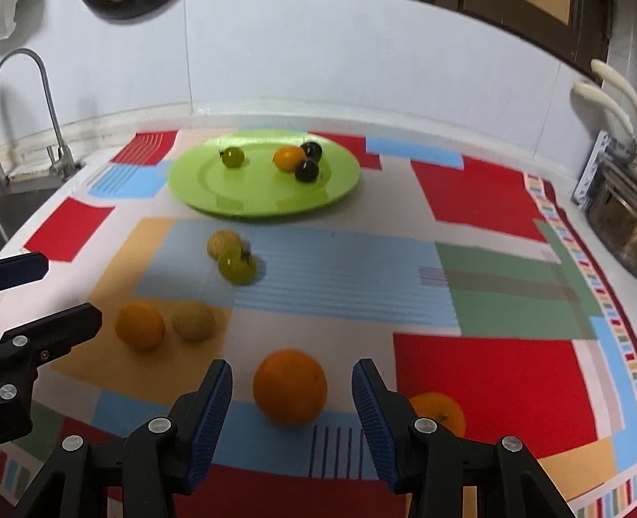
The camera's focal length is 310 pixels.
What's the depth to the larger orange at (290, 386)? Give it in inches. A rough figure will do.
5 in
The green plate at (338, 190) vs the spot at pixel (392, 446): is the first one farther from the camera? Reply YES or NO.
YES
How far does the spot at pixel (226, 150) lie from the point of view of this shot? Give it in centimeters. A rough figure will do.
34 cm
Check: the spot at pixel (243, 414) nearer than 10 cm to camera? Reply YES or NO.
NO
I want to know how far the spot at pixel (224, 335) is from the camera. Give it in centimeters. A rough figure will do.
19 cm
